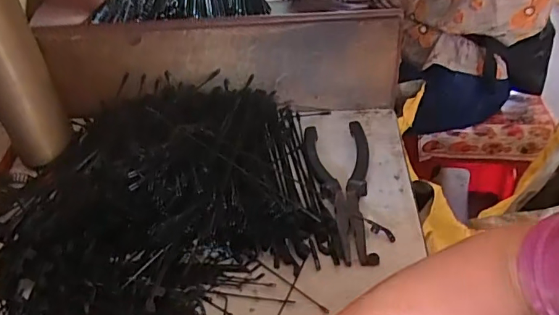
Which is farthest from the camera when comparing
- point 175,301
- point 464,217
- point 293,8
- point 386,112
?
point 464,217

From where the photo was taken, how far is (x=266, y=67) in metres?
0.551

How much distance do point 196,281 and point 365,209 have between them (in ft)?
0.541

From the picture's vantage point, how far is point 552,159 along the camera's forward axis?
0.713 m

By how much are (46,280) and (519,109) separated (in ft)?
3.135

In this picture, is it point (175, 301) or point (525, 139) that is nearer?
point (175, 301)

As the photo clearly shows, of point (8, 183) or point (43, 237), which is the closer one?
point (43, 237)

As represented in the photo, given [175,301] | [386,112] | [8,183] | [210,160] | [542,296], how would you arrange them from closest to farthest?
[542,296], [175,301], [210,160], [8,183], [386,112]

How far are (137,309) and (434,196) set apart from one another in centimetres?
30.5

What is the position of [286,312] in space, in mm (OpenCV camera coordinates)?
(5, 117, 359)

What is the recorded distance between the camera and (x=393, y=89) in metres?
0.555

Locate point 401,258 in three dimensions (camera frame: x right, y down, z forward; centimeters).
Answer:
(10.1, 8.4, 39.6)

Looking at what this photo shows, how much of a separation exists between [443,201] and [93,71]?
1.382 feet

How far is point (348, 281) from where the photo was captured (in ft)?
1.237

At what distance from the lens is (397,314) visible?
266mm

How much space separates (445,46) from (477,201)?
0.813 metres

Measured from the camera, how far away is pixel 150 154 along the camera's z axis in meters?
0.404

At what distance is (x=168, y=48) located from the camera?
54.1cm

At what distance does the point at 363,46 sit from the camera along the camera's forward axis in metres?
0.517

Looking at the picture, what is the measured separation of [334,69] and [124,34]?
240 mm

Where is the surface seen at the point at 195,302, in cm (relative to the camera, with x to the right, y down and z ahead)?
(-6.5, 11.3, 37.0)

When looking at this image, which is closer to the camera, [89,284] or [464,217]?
[89,284]

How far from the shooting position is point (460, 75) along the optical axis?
0.880m
